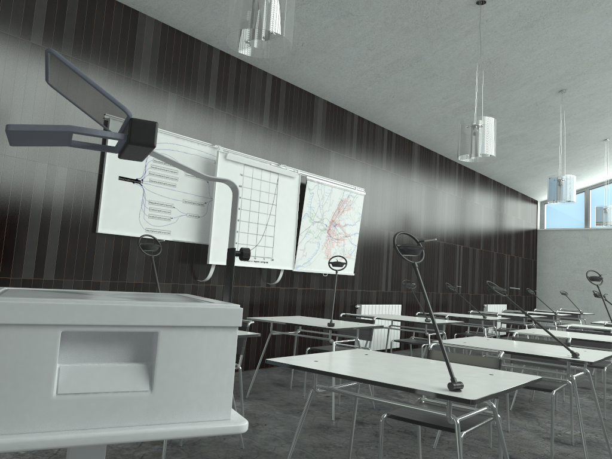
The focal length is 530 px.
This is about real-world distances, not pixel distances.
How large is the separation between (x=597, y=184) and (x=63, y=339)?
45.0 feet

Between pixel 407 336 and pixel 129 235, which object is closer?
pixel 129 235

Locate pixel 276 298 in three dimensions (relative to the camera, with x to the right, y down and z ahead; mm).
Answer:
(-330, 770, 5914)

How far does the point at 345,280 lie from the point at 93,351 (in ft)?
19.3

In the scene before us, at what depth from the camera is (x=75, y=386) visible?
3.49ft

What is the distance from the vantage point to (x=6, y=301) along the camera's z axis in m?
1.01

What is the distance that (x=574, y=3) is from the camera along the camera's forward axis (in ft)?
18.6

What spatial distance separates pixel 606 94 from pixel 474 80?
2.53 meters

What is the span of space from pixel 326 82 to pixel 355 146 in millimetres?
1130

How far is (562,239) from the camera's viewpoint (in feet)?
41.7

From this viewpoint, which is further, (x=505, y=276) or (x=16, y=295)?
(x=505, y=276)

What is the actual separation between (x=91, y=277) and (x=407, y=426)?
2.69 m

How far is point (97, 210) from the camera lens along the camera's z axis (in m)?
4.32

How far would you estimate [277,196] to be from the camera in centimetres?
562

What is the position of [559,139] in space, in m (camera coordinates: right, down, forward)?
(4.49, -1.59, 9.38)

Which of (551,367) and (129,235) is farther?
(129,235)

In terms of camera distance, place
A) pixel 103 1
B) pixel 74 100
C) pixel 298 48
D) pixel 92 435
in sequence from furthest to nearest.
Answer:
pixel 298 48, pixel 103 1, pixel 74 100, pixel 92 435

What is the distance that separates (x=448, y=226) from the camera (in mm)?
9287

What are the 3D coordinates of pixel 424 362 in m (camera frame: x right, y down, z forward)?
(0.53, 0.60, 2.38)

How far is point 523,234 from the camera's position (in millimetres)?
12296

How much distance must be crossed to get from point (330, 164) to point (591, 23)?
3.39 metres

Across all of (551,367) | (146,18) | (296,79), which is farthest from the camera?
(296,79)

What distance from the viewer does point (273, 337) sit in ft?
19.3
